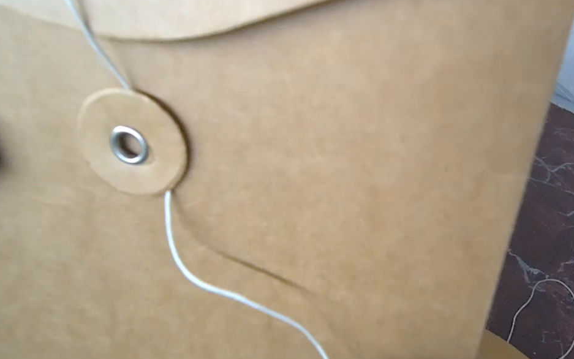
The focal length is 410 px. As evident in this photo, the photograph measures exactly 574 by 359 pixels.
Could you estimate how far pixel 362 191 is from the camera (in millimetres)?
90

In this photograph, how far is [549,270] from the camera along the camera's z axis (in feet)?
1.272

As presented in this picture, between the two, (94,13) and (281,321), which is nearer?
(94,13)

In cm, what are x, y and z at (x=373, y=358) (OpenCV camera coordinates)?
(2.3, 4.4, 10.6)

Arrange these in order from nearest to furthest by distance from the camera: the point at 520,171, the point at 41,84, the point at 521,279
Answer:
the point at 520,171 → the point at 41,84 → the point at 521,279

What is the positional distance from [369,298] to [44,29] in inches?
3.45

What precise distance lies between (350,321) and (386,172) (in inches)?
1.53

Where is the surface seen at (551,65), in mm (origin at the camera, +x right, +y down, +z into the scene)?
(49, -20, 69)

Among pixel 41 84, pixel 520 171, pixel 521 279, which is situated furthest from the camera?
pixel 521 279

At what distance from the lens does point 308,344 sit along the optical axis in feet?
0.359

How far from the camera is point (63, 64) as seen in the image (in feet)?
0.313

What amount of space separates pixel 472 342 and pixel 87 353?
4.30 inches

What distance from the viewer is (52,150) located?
0.346 ft

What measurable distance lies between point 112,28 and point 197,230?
4.4cm

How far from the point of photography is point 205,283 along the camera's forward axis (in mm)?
111

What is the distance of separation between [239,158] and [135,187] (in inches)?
1.01

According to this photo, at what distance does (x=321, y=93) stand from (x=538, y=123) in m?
0.044

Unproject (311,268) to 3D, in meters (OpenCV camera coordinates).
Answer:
(0.007, 0.020, 0.100)

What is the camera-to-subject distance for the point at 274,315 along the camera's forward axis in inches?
4.28

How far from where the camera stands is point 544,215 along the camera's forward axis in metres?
0.421

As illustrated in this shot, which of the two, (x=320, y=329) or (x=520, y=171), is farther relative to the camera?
(x=320, y=329)

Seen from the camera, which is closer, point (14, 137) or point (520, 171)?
point (520, 171)

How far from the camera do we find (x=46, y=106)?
10.1 centimetres
